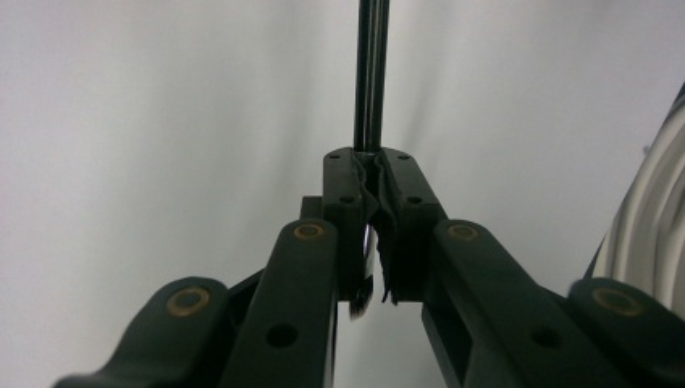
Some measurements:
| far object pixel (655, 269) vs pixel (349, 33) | pixel (655, 269) |
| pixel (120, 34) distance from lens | 14 cm |
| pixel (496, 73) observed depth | 15 cm |
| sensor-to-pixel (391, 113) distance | 16 cm |
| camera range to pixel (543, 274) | 17 cm |
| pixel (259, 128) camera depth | 15 cm |
